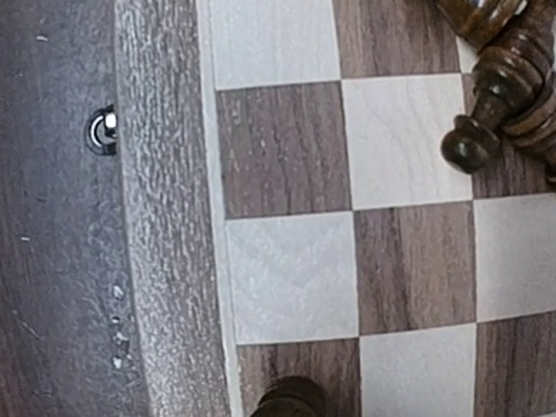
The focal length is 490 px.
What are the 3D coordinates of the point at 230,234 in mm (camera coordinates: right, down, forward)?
(-11, 6, 113)

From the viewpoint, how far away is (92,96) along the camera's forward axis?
13.7 centimetres

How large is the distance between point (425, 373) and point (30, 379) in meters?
0.12

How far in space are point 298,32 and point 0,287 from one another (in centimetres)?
12.3

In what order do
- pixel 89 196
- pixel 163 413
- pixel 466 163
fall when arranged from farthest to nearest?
pixel 89 196, pixel 163 413, pixel 466 163

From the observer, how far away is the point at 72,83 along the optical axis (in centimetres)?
13.7

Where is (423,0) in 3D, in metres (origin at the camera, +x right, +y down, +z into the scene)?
(0.036, -0.050, 0.107)

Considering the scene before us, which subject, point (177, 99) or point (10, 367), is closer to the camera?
point (177, 99)

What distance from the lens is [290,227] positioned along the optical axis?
112 millimetres

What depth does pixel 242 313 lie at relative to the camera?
0.11 m

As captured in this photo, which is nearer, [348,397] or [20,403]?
[348,397]

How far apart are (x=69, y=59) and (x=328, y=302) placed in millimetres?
105

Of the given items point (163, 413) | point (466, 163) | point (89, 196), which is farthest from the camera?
point (89, 196)

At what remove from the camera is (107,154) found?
137 millimetres

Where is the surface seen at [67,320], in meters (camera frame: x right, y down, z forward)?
(-0.066, 0.036, 0.141)

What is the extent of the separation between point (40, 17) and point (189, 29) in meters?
0.06

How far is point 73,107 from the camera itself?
0.14 m

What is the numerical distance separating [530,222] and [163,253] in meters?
0.09

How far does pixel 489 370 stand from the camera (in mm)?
112

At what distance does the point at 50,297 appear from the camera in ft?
0.46

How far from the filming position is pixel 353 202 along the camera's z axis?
11.1 cm

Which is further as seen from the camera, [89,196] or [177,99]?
[89,196]

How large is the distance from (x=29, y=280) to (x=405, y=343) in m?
0.12
